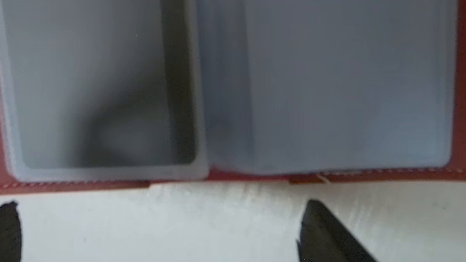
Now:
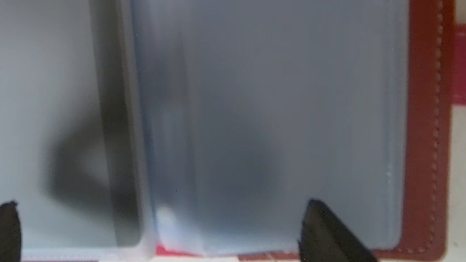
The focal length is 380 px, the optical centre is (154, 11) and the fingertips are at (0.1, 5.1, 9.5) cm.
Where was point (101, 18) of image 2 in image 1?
out of view
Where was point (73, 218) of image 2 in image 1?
[131, 134]
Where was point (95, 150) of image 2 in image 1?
[155, 67]
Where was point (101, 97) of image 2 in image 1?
[162, 19]
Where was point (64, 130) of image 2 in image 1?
[125, 49]
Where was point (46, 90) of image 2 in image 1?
[110, 12]
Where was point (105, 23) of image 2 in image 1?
out of view
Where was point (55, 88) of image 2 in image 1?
[119, 10]
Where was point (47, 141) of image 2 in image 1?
[108, 64]
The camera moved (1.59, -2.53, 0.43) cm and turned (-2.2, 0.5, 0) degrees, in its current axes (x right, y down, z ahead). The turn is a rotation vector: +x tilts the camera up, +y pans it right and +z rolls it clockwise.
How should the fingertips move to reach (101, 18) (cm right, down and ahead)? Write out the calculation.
In image 1: out of view, so can't triangulate
Depth ≈ 10.4 cm
Right of the camera = (x - centre x) * depth / focal length = (101 - 154) * 10.4 / 380 = -1.5 cm
Down from the camera = (y - centre y) * depth / focal length = (18 - 11) * 10.4 / 380 = 0.2 cm
From the fingertips = (right, down, depth) - fingertips = (-1.5, 0.2, 10.4) - (0.1, 5.1, 9.5) = (-1.6, -4.9, 0.9) cm
Is that point where the fingertips would close? no
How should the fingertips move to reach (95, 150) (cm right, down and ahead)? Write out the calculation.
In image 1: (155, 67)
Lens distortion: small
Without the rotation = (155, 67) rotated by (2.2, -0.5, 0) degrees = (152, 52)
Disparity in y = 52 - 150 = -98 px
Pixels from centre = 52 - 11 = 41 px
Depth = (focal length * move down - pixels from centre * move ahead) / disparity = (380 * (-2.53) - 41 * 0.43) / (-98) = (-961.4 - 17.63) / (-98) = -979.03 / (-98) = 10.0 cm
Right of the camera ≈ -1.6 cm
Down from the camera ≈ 3.4 cm
From the fingertips = (right, down, depth) - fingertips = (-1.6, 3.4, 10.0) - (0.1, 5.1, 9.5) = (-1.7, -1.7, 0.5) cm
Is that point where the fingertips would close? maybe
